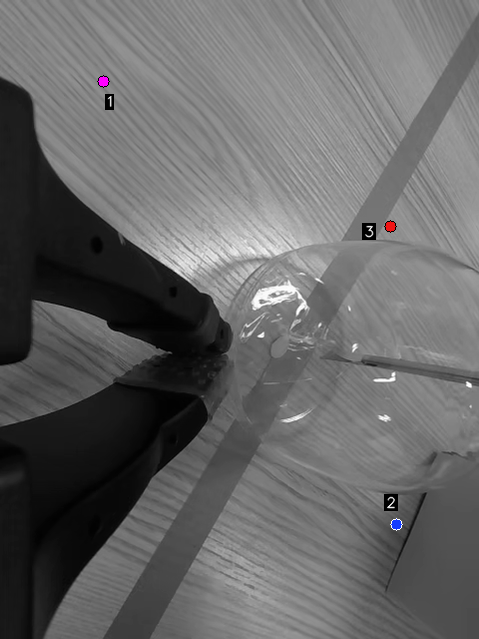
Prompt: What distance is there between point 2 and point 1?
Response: Around 0.283 meters

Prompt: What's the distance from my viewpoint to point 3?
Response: Around 0.233 meters

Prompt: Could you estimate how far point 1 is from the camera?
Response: Around 0.147 meters

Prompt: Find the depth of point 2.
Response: Around 0.244 meters

